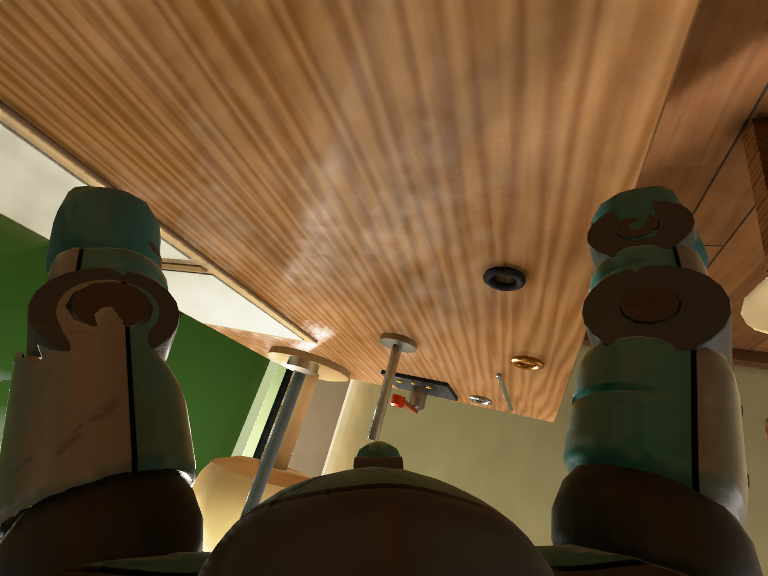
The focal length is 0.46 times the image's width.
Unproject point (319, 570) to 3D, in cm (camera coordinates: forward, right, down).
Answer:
(2.6, -0.5, 2.0)

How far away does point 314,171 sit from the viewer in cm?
27.9

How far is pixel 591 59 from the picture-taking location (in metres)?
0.160

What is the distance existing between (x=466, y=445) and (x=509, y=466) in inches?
10.01

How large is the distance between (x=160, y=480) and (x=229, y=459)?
932 mm

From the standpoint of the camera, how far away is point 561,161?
0.693 feet

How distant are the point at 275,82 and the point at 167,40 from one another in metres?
0.064

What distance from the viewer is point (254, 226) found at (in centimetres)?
38.6

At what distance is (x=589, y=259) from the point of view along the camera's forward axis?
0.284m

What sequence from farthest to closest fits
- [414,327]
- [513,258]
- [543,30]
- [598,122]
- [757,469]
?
[757,469] → [414,327] → [513,258] → [598,122] → [543,30]

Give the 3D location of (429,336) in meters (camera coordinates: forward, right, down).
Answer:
(0.550, 0.069, 0.073)

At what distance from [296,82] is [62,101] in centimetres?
21.6

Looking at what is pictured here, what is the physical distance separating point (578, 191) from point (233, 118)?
0.233 meters

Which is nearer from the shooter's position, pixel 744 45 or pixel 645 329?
pixel 645 329

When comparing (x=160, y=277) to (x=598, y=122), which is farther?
(x=598, y=122)

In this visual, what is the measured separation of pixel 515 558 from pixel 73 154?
1.556 ft

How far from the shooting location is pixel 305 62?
19.9cm

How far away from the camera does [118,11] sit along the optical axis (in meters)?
0.202

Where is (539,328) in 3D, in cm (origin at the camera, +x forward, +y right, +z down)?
(42.0, 17.9, 4.7)

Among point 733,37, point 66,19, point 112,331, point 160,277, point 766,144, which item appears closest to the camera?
point 112,331

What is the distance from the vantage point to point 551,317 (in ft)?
1.273

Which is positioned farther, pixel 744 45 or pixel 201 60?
pixel 744 45

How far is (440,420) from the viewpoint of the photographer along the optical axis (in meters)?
2.284
